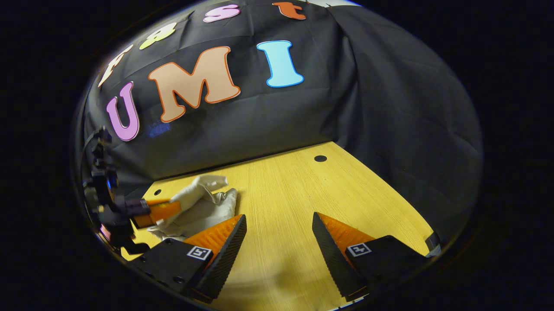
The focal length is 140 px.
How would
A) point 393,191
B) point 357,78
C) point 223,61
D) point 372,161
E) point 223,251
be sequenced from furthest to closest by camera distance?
point 372,161 > point 357,78 > point 223,61 > point 393,191 > point 223,251

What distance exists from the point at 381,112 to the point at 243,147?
2.447 ft

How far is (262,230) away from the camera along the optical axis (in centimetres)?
32.4

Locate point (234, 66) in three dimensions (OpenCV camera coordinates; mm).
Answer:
(-187, -461, 453)

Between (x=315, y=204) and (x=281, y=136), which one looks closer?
(x=315, y=204)

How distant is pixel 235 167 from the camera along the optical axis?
0.67 meters

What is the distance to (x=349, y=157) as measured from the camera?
54.4 centimetres

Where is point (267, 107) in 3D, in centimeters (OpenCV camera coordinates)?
(-4.4, -26.1, 58.0)

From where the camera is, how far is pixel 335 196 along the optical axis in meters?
0.38

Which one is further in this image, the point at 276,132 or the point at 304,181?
the point at 276,132

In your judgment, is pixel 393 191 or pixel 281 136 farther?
pixel 281 136

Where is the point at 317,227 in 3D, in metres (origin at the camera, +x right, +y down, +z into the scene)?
(0.044, 0.088, 0.134)

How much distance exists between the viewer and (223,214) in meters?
0.34

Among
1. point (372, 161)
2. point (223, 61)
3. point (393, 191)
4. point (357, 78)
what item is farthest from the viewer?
point (372, 161)

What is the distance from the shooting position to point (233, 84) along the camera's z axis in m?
0.50

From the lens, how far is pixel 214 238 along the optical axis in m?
0.09

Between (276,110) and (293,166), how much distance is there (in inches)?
11.64

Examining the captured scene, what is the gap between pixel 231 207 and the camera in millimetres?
371

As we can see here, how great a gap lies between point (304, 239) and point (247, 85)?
660mm

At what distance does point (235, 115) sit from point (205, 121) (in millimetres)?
141

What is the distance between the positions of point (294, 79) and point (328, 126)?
326 millimetres

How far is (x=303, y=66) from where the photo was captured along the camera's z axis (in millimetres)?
498

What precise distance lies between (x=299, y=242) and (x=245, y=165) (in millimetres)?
493
